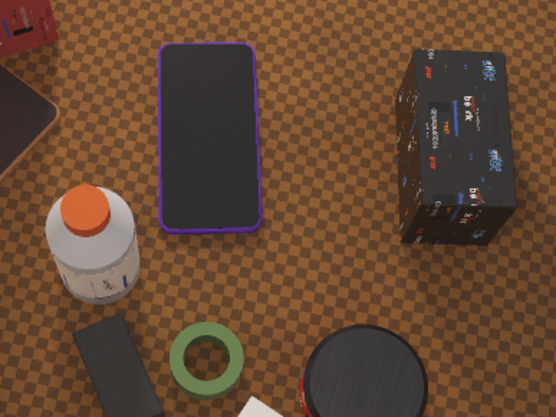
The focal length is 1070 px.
How far is it from the spot at column 275, row 19 over to the bottle at column 94, row 243? Give it in centimeters. -> 27.4
In this photo, does the bottle at column 94, row 243 lie less than 30cm from the point the shot was taken from? -> nope
Along the viewing direction, how far away is the spot at column 109, row 275? Give it in centimeters. -> 70.3
Give me the range from the camera to the spot at column 275, row 19. Give it in centimeters. -> 85.2
Please give distance of the spot at column 493, row 84 from the spot at column 173, row 354. Give it in centimeters. -> 29.2
